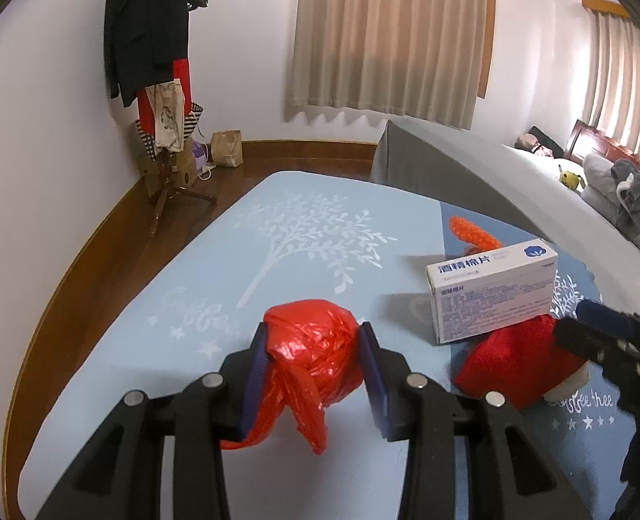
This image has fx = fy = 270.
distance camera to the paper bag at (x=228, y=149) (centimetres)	172.9
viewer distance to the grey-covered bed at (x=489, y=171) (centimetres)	81.8
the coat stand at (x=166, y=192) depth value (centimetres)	117.3
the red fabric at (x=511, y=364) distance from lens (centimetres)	14.5
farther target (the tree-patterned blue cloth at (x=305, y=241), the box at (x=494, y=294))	tree-patterned blue cloth
